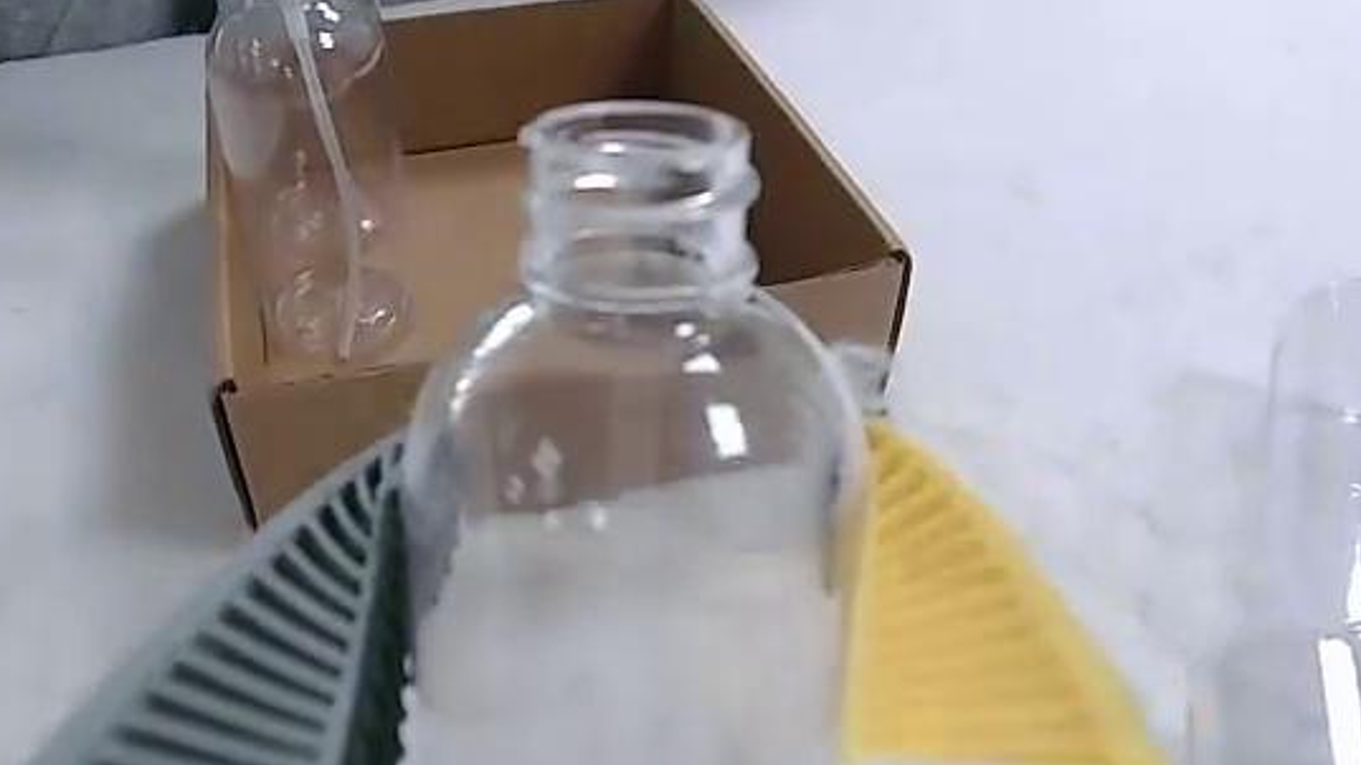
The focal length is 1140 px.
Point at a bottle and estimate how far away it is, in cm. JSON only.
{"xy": [310, 150], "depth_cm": 28.9}
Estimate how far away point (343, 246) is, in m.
0.311
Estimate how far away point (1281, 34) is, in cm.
46.7
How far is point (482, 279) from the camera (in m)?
0.340
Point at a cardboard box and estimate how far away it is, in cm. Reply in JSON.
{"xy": [480, 69], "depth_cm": 38.6}
